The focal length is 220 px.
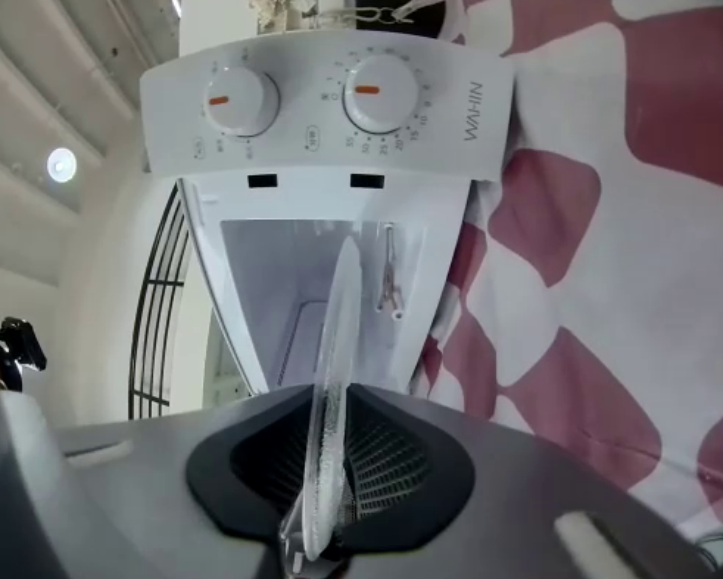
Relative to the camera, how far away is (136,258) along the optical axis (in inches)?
84.02

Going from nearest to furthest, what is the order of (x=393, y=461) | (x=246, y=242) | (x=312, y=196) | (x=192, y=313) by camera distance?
(x=393, y=461), (x=312, y=196), (x=246, y=242), (x=192, y=313)

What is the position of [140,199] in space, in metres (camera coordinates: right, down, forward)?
(-3.190, -1.305, 2.219)

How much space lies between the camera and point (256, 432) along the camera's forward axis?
6.5 centimetres

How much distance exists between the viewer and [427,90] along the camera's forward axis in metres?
0.096

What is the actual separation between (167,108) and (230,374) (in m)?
3.215

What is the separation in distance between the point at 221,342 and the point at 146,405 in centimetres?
137.0

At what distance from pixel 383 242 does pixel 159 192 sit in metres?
3.715

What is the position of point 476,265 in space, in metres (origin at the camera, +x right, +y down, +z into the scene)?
(0.098, -0.019, 0.181)

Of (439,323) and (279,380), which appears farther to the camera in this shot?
(279,380)

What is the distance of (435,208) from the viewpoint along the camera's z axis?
0.541 feet

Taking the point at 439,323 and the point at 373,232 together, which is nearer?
the point at 439,323

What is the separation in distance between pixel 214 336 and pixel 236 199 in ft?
8.407

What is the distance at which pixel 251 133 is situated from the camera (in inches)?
3.97

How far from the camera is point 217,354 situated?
87.64 inches

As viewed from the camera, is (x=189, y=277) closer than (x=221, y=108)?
No

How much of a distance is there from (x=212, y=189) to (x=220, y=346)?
2734mm

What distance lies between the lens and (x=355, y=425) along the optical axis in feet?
0.317

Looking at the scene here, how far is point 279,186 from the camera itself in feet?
0.493

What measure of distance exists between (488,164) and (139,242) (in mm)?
3749

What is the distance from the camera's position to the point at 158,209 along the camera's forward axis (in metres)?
2.276

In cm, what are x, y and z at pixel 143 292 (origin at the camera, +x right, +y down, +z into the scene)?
(-275.7, 6.0, 209.7)

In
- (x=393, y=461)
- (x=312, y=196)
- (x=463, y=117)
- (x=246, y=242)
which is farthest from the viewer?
(x=246, y=242)
